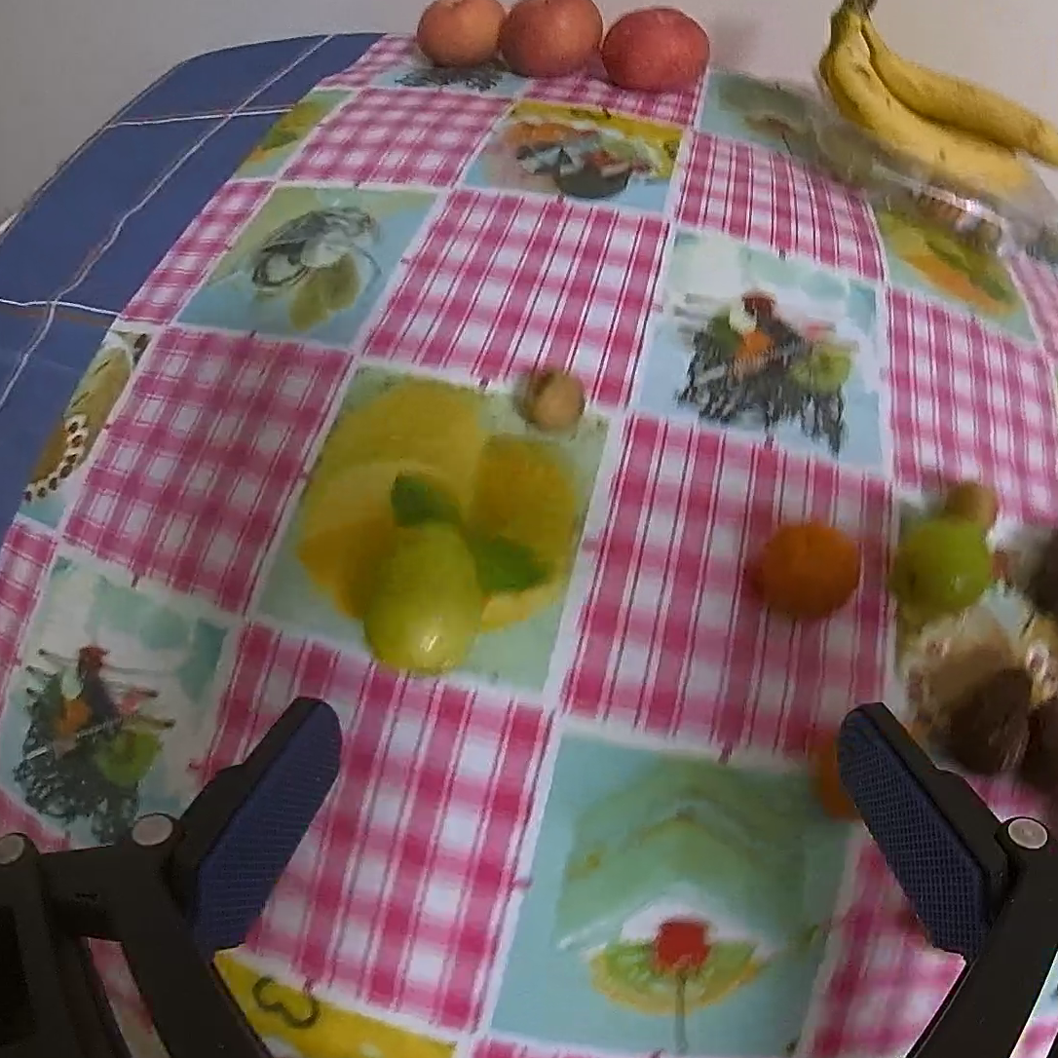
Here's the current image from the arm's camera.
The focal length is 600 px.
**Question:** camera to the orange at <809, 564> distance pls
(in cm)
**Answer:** It's roughly 19.3 centimeters from the lens.

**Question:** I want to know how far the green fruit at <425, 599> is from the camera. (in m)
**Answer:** Depth: 0.170 meters.

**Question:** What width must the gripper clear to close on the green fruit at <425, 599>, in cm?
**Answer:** I'd put it at 3.4 centimeters.

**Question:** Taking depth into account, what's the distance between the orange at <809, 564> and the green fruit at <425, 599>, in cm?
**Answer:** Approximately 12.5 centimeters.

